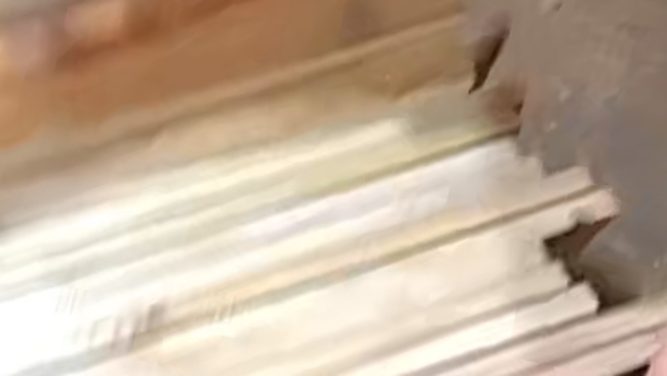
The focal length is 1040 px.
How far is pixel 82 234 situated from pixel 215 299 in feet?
0.268

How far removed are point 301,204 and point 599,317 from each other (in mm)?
167

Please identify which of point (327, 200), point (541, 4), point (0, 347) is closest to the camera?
point (0, 347)

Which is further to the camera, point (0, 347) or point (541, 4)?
point (541, 4)

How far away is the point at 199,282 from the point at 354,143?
119 mm

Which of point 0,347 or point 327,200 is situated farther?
point 327,200

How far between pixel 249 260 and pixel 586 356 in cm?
18.2

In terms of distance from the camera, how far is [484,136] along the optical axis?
61.0 cm

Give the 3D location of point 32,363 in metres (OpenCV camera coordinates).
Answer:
(-0.153, 0.090, 0.526)

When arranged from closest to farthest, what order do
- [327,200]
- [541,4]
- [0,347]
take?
[0,347] → [327,200] → [541,4]

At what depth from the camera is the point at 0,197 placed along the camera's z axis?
1.822 ft

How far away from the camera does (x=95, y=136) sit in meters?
0.564

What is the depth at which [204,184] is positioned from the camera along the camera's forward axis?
579mm

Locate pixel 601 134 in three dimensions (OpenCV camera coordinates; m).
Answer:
(0.362, -0.075, 1.475)

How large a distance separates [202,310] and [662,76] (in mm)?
1124

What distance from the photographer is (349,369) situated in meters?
0.550

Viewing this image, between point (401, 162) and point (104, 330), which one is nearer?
point (104, 330)

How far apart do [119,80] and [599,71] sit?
112.7cm

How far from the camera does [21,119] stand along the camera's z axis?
21.78 inches

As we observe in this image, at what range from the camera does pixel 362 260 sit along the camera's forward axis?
1.881 ft

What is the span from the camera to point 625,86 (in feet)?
4.909

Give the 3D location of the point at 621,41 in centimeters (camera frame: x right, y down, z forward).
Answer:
(41.8, -21.6, 157.2)

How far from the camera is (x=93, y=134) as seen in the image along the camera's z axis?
0.564m
